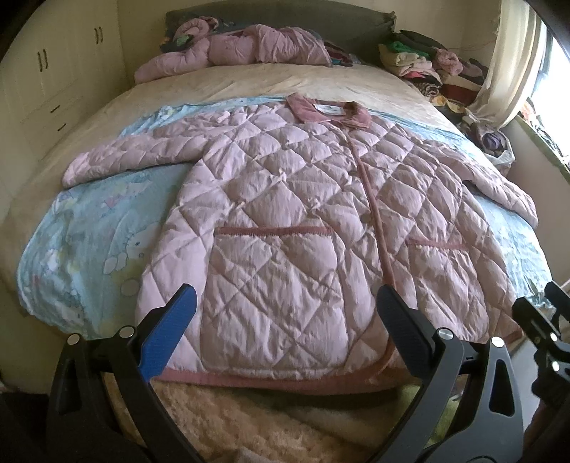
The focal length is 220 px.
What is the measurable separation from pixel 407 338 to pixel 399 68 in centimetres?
191.2

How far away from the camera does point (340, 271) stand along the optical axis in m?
0.239

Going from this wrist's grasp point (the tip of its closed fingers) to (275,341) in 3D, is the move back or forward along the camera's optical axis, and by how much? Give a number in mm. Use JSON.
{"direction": "forward", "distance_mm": 61}

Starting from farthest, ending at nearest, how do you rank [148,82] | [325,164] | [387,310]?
[148,82] > [325,164] > [387,310]

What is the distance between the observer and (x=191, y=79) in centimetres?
96.1

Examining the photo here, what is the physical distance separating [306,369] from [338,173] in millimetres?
283

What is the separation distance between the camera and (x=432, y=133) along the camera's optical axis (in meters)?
0.599

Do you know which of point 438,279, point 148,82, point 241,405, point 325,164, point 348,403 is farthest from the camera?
point 148,82

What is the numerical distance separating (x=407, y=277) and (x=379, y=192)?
0.146 metres

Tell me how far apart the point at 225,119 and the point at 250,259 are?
1.211 ft

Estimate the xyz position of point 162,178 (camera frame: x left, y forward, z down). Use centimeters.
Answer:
(23.5, 37.0, -9.2)

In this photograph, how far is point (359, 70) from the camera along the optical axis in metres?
1.173

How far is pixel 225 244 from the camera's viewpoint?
10.04 inches

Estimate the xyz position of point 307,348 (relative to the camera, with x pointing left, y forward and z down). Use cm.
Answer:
(-2.2, 19.0, 11.8)

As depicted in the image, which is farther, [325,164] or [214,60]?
[214,60]

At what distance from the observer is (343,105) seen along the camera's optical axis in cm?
57.3

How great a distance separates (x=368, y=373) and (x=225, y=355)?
0.149 meters

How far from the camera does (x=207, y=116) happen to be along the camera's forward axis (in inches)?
17.76

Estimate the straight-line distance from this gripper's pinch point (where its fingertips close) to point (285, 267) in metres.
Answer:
0.106

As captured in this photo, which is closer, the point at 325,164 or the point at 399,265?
the point at 399,265

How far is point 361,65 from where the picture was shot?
132.4 centimetres

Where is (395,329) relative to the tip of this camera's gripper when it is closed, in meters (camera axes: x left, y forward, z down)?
(-0.051, -0.047, 0.013)

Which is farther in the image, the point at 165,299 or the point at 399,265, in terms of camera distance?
the point at 399,265

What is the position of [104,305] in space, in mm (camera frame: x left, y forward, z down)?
(251, 215, 109)

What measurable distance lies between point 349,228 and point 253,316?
0.526ft

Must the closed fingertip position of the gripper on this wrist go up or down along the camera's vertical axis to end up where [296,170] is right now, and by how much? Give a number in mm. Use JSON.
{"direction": "up", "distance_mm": 124}

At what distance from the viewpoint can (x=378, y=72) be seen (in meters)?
1.250
